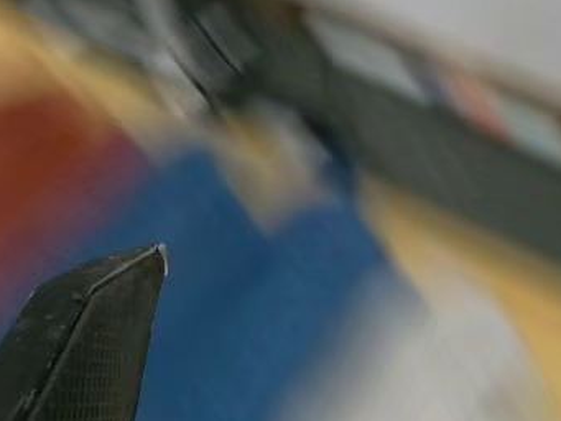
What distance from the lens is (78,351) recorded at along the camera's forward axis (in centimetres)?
7.3

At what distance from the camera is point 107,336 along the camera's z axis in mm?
82

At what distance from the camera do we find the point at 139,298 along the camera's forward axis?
96 mm

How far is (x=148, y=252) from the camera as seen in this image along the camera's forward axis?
0.102m

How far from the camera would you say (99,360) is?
79 millimetres

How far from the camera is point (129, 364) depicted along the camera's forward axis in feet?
0.298

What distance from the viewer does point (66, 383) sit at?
7.0cm
